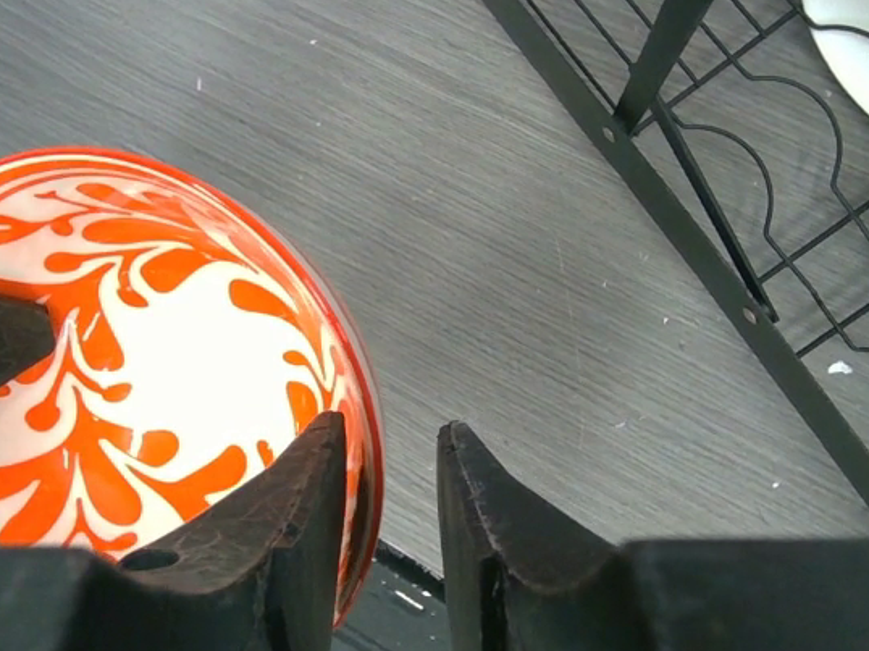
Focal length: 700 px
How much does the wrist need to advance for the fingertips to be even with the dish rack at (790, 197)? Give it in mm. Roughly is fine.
Approximately 187 mm.
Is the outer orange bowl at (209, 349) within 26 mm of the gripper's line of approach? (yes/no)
No.
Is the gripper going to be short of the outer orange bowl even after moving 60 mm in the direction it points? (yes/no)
No.
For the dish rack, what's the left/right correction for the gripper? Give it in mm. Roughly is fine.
189 mm to the right.
